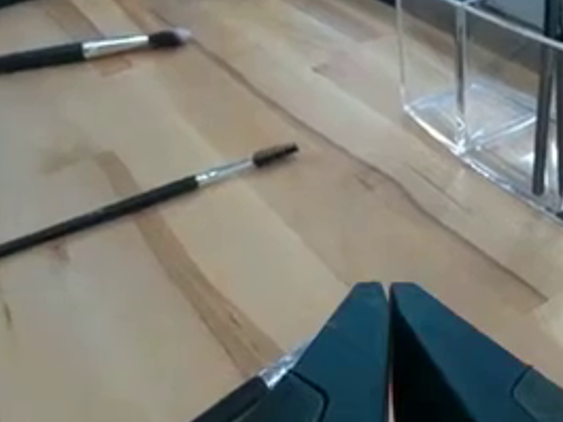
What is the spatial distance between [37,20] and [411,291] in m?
0.534

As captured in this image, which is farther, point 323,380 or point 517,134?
point 517,134

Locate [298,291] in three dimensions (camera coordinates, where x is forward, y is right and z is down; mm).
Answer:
(277, 7, 32)

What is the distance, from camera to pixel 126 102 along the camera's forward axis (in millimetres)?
426

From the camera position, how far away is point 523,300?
0.835 feet

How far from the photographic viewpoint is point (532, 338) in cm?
24.0

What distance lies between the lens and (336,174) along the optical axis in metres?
0.337

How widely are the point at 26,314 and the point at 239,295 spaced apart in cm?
8.7

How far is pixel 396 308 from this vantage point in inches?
3.70

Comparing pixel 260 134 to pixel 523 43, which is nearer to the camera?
pixel 523 43

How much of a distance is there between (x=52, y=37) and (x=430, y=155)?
32.7 cm

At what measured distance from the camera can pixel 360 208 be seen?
1.025 ft

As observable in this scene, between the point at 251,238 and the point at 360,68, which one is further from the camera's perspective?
the point at 360,68

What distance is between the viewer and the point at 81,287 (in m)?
0.296

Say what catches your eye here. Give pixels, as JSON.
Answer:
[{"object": "brush", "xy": [241, 397]}]

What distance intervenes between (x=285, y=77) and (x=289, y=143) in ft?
0.256

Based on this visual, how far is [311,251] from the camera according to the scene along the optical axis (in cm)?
29.4

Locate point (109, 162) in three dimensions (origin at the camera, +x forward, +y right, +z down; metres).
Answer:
(0.374, -0.091, -0.026)
